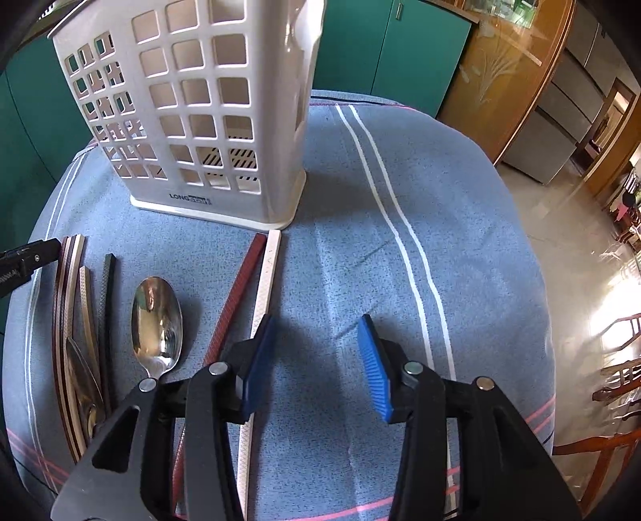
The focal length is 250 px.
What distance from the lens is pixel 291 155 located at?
11.7cm

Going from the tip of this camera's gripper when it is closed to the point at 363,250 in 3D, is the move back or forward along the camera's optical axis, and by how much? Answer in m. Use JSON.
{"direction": "forward", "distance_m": 0.021}

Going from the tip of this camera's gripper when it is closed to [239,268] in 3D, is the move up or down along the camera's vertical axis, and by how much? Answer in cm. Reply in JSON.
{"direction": "up", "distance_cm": 3.2}

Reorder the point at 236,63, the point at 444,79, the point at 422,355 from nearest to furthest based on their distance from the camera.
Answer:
the point at 236,63 < the point at 422,355 < the point at 444,79

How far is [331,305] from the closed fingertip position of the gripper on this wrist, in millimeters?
14

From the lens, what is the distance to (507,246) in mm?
165

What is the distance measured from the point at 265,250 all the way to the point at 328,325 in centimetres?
5.5

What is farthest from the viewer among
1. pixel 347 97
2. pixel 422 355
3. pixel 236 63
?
pixel 347 97

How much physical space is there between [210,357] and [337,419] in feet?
0.235

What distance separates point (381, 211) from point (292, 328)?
0.322 ft

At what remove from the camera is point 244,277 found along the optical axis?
0.133 m

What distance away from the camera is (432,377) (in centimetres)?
6.7

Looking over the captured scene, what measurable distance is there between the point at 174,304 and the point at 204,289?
2.2 centimetres

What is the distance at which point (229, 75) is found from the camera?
6.5 cm

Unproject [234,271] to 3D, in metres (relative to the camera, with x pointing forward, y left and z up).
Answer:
(0.138, 0.048, -0.007)

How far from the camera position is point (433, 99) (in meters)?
1.077

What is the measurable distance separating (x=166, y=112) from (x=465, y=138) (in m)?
0.302

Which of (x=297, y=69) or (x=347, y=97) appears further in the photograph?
(x=347, y=97)

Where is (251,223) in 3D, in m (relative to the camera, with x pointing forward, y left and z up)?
(0.147, 0.040, 0.023)

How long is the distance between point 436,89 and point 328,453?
5.053 feet

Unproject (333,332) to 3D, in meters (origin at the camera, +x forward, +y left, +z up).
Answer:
(0.128, -0.008, -0.038)

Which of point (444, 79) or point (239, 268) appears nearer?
point (239, 268)

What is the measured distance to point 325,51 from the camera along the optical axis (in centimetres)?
91.3

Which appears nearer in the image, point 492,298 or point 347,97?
point 492,298

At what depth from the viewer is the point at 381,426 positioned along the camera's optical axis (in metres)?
0.105

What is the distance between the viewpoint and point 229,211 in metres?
0.142

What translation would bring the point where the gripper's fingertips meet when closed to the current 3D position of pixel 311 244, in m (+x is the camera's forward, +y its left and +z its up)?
(0.021, 0.005, 0.046)
